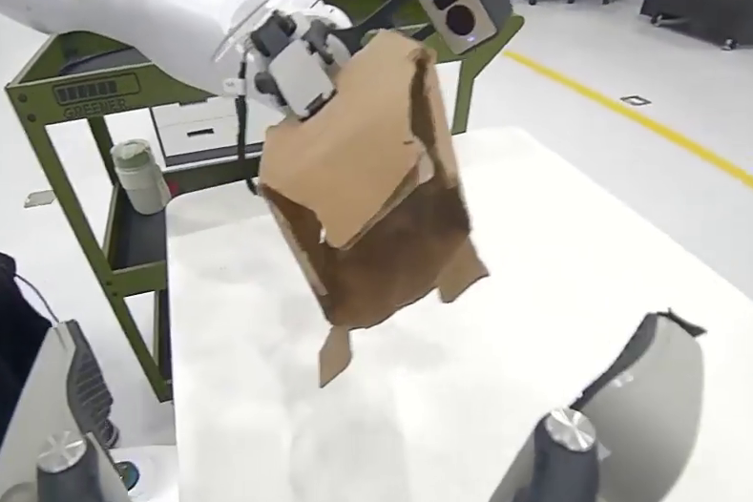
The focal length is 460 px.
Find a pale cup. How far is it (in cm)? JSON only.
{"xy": [138, 177], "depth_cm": 90.4}
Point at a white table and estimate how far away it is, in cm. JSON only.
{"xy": [597, 265], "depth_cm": 50.8}
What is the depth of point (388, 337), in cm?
46.6
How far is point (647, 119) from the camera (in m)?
2.300
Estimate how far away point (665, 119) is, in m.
2.283
